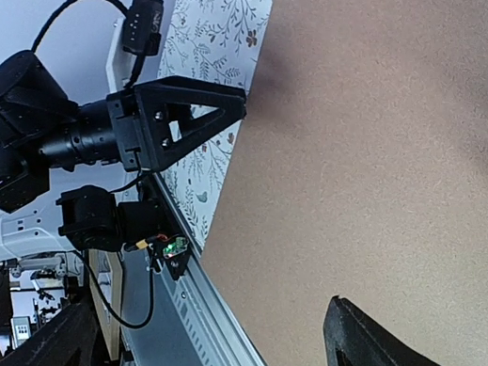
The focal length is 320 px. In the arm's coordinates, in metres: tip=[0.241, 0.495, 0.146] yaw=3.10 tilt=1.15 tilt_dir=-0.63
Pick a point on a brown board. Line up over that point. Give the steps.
Brown board: at (361, 197)
Going straight down, the gripper lands at: (411, 251)
Error right in the image ≈ -0.037 m
Error up in the image ≈ 0.033 m
Image right, in the arm's axes = (cos(yaw), sin(yaw)) = (cos(3.10), sin(3.10)) = (-0.999, 0.042)
Image up, in the arm's axes = (-sin(yaw), cos(yaw)) = (-0.042, -0.999)
Move = error right × image right + error up × image up = -0.037 × (-0.999, 0.042) + 0.033 × (-0.042, -0.999) = (0.036, -0.035) m
Target = tip + move = (0.241, 0.495) + (0.036, -0.035) = (0.277, 0.460) m
Distance to move = √(0.036² + (-0.035)²) = 0.050 m
Lined up to begin with (within 0.02 m)? 0.050 ≥ 0.02, so no
